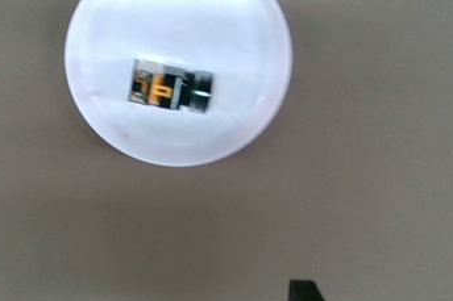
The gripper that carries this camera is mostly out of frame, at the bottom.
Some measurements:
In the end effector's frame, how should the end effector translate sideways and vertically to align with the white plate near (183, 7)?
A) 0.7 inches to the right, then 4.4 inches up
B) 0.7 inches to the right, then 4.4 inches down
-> A) 0.7 inches to the right, then 4.4 inches up
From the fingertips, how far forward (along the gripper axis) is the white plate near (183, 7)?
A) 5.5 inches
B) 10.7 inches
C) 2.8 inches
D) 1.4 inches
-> B) 10.7 inches
